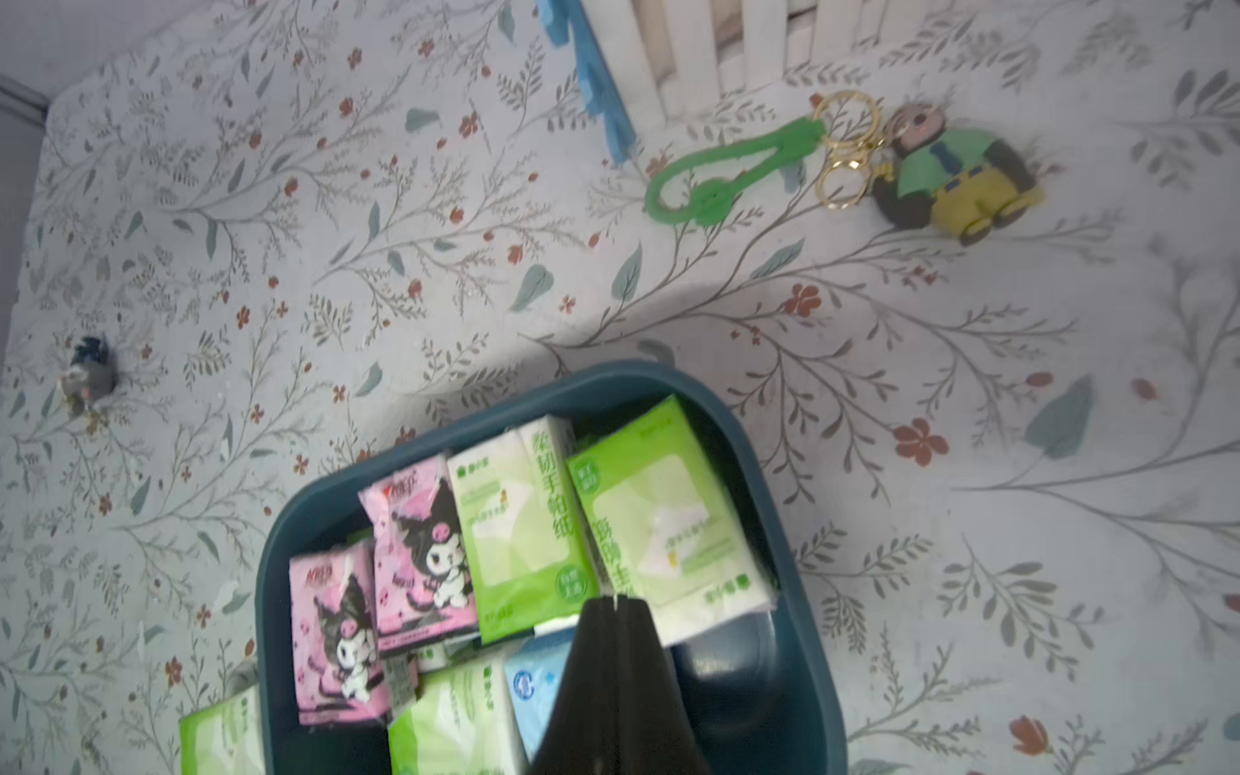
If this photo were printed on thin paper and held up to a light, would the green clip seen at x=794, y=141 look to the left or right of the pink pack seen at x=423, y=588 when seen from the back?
left
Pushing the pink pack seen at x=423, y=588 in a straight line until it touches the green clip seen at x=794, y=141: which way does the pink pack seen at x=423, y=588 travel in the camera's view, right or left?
right
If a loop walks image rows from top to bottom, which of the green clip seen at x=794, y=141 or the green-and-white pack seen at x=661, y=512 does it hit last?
the green-and-white pack
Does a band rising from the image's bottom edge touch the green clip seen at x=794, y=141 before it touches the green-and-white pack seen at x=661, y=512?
no
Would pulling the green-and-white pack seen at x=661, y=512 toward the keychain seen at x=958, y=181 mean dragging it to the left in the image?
no
